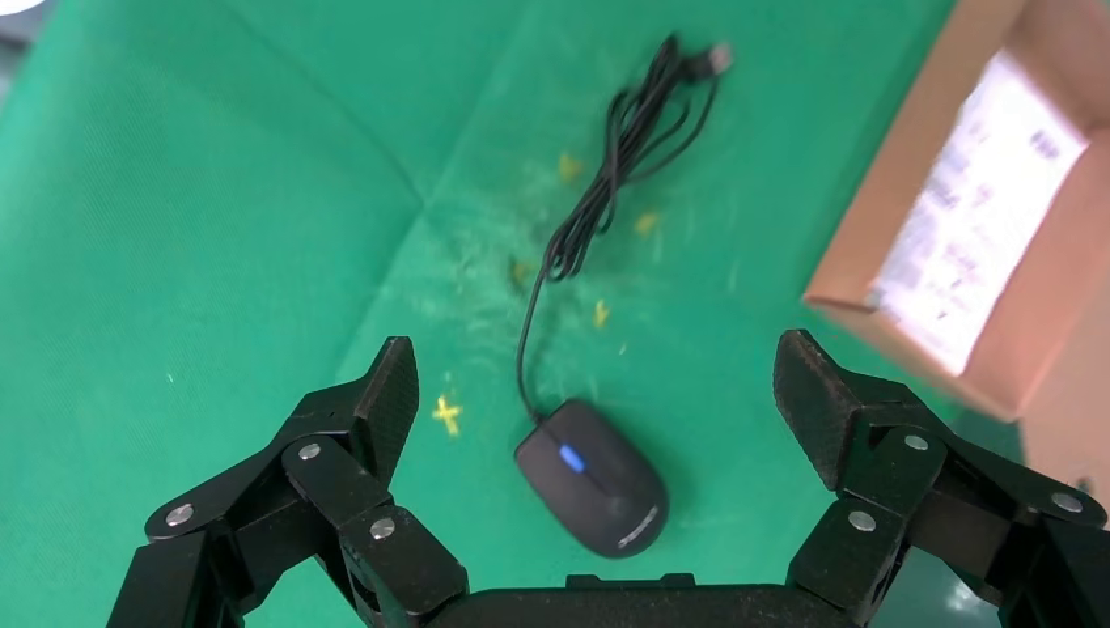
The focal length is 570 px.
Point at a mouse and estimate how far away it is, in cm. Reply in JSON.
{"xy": [594, 480], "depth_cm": 31.5}
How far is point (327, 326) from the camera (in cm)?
27.4
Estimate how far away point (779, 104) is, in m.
0.334
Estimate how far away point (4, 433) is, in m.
0.239
